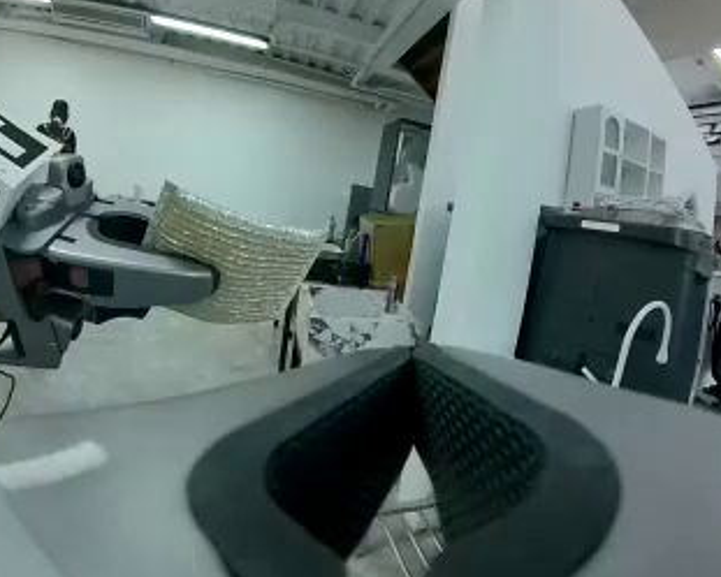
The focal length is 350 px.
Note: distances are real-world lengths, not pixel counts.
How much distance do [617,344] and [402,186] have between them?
195.4cm

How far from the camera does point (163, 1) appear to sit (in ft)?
7.735

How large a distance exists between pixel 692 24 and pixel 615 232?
591.7 cm

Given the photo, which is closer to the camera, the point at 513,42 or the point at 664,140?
the point at 513,42

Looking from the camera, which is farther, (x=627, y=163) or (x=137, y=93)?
(x=137, y=93)

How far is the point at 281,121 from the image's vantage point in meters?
3.702

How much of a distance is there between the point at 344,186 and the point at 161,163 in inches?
84.04

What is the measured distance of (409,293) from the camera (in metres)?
1.957

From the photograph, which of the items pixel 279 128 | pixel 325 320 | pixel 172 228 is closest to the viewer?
pixel 172 228

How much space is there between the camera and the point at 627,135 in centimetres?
182.1

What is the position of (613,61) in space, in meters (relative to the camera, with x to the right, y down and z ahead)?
(1.916, -1.610, 1.815)

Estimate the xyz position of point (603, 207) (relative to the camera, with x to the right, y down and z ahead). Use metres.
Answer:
(0.799, -0.225, 0.964)

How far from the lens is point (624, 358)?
2.128ft

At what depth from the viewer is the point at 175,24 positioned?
86.50 inches

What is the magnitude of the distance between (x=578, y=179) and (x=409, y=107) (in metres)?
2.411

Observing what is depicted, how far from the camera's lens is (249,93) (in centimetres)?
353.3

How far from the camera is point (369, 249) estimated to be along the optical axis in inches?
82.45

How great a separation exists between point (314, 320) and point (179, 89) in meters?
3.639

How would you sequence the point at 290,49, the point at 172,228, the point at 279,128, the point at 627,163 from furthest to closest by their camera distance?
the point at 279,128
the point at 290,49
the point at 627,163
the point at 172,228

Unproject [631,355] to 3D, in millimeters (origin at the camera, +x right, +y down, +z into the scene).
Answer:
(740, 239, 844)

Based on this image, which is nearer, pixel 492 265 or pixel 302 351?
pixel 492 265

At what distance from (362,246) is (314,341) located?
102.4cm

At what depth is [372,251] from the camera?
2.078 metres
